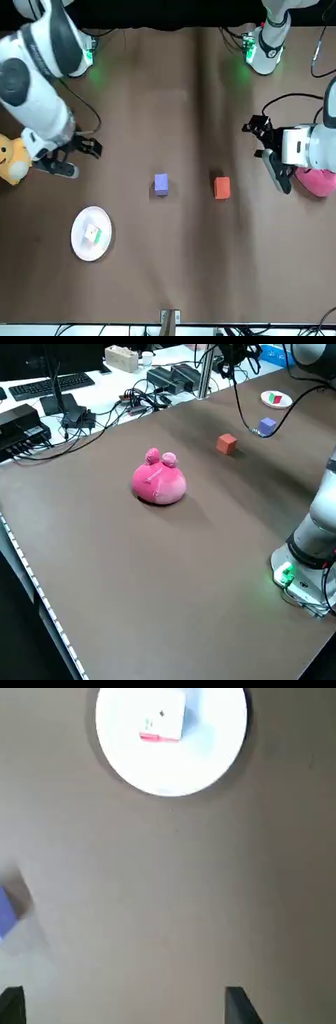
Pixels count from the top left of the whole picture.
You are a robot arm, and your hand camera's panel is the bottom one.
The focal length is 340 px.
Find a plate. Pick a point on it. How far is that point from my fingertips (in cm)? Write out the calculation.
Where the fingertips would meet: pixel (127, 989), depth ≈ 15.6 cm
Plate: pixel (214, 755), depth ≈ 42.5 cm
Ahead = object depth − fingertip depth = 42.5 − 15.6 = 26.9 cm
Right of the fingertips ≈ 9.5 cm
Down from the fingertips ≈ -19.9 cm
Straight-line distance = √(ahead² + right² + down²) = √(26.9² + 9.5² + (-19.9)²) = 34.8 cm
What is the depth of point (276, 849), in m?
0.467
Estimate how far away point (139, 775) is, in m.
0.430
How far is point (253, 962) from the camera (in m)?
0.505
